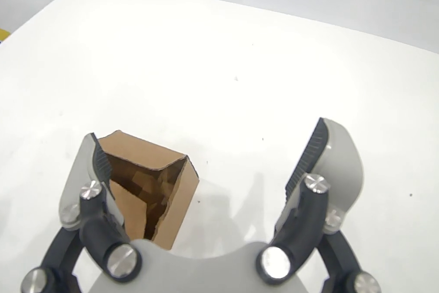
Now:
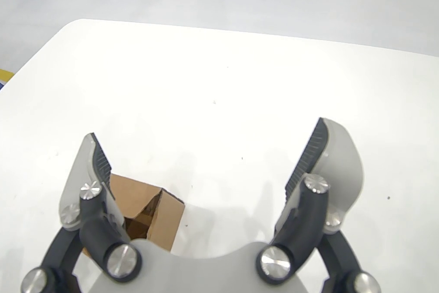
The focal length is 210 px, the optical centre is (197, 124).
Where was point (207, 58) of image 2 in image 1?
[231, 33]
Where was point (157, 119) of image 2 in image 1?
[173, 88]
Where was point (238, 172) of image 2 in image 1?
[258, 153]
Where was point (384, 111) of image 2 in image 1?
[413, 108]
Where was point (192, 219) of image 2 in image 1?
[205, 195]
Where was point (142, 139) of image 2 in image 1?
[155, 108]
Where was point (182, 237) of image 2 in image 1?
[194, 213]
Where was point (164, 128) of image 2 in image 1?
[179, 99]
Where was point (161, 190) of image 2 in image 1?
[186, 157]
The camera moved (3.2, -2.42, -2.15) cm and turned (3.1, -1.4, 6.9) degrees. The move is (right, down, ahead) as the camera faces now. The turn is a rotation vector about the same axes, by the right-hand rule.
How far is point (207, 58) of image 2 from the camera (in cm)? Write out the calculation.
Same point in image 1: (231, 33)
Lens distortion: small
Without the rotation = (231, 33) rotated by (-3.1, 1.4, -6.9) degrees = (225, 42)
Disparity in x = 225 - 207 = 18 px
Pixels from centre = 225 - 197 = 28 px
Depth = (focal length * move right - pixels from centre * move ahead) / disparity = (210 * 3.2 - 28 * (-2.15)) / 18 = (672 - (-60.2)) / 18 = 732.2 / 18 = 40.7 cm
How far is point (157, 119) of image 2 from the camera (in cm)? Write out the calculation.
Same point in image 1: (173, 88)
Lens distortion: small
Without the rotation = (173, 88) rotated by (-3.1, 1.4, -6.9) degrees = (175, 102)
Disparity in x = 175 - 157 = 18 px
Pixels from centre = 175 - 197 = -22 px
Depth = (focal length * move right - pixels from centre * move ahead) / disparity = (210 * 3.2 - (-22) * (-2.15)) / 18 = (672 - 47.3) / 18 = 624.7 / 18 = 34.7 cm
